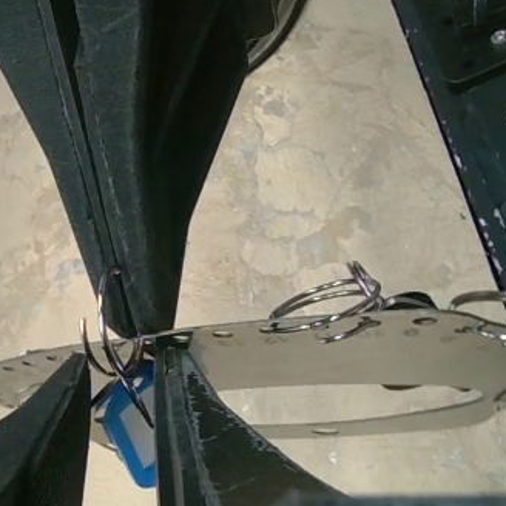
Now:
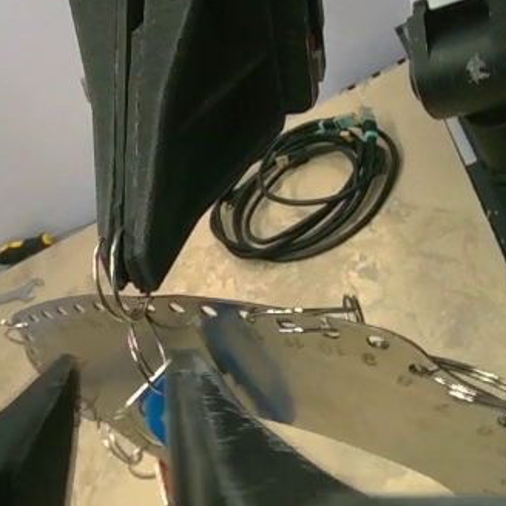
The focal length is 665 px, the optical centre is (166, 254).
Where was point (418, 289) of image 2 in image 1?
[328, 123]
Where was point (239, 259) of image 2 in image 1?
hidden
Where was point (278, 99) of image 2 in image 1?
moved
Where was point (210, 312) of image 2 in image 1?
moved
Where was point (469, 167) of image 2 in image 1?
out of view
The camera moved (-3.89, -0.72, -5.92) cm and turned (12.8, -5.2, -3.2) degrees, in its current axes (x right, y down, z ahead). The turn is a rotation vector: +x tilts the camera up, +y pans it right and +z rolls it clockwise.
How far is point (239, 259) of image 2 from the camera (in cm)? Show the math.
Same point in image 1: hidden, so can't triangulate
Depth by eye ≈ 63.9 cm
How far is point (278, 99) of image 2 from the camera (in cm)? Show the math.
Same point in image 1: it moved, so can't triangulate
Depth by eye ≈ 19.3 cm
